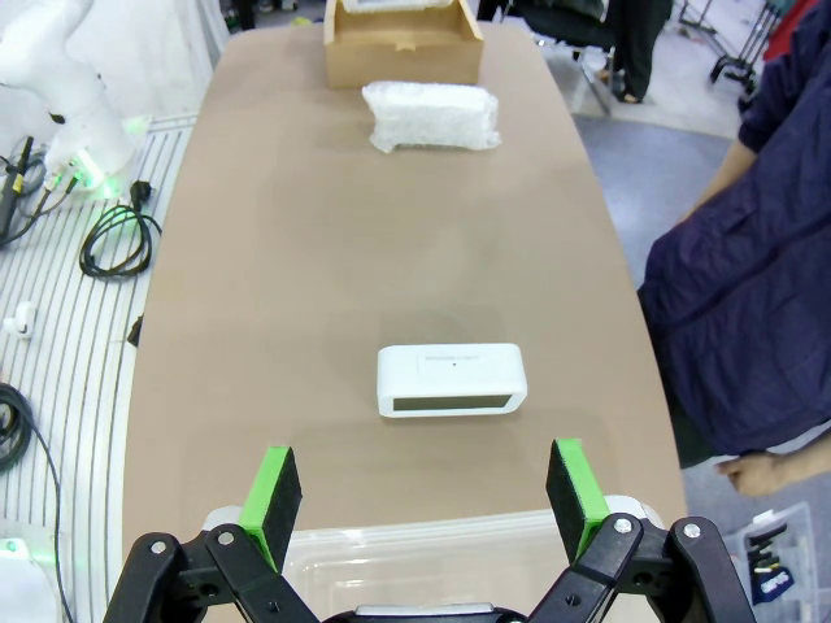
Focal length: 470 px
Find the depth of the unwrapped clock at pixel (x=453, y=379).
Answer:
around 40.9 centimeters
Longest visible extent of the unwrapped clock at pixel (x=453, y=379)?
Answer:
around 13.2 centimeters
